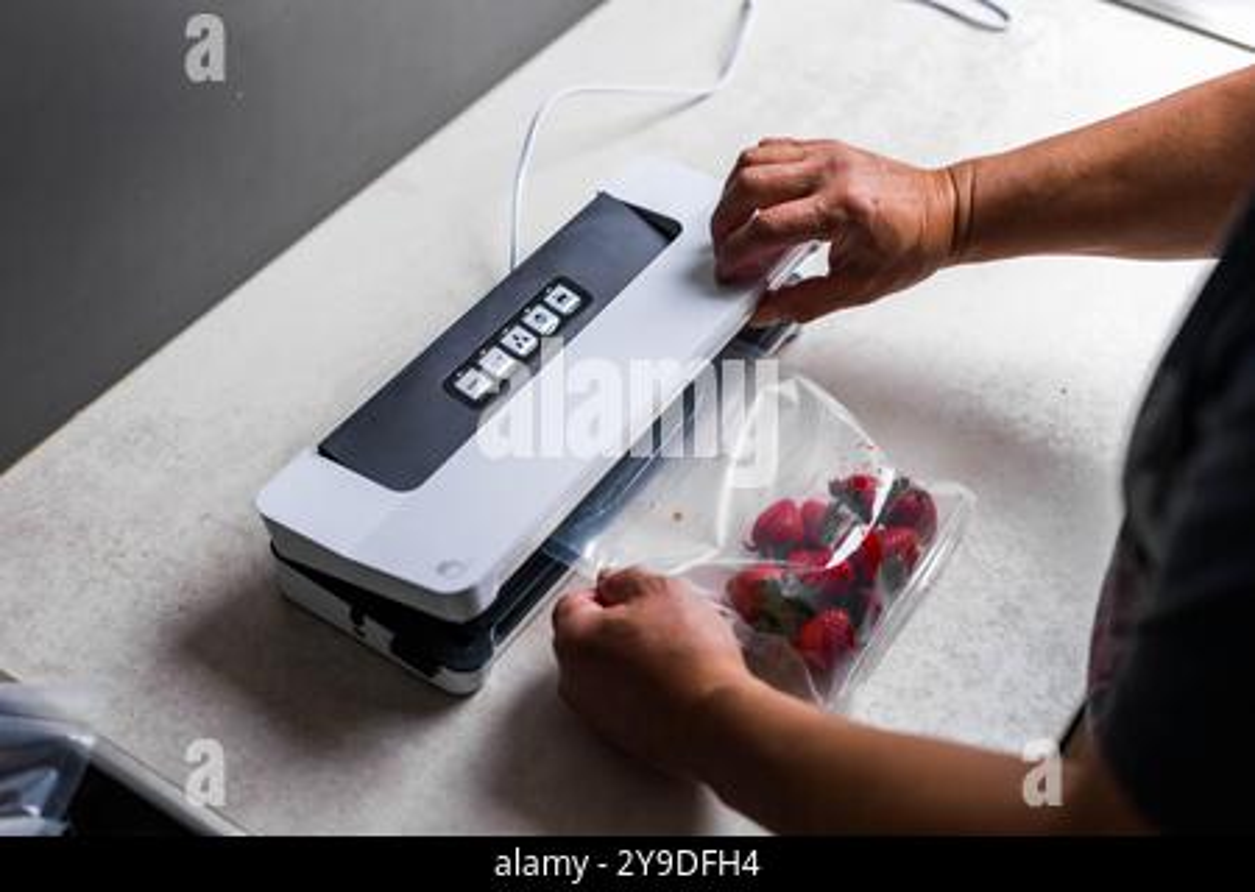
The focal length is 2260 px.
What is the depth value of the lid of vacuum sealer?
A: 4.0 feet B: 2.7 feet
A
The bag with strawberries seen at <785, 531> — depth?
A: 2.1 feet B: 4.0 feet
B
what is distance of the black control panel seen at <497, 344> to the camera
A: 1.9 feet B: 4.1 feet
B
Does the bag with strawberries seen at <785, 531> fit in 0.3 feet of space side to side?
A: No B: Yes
A
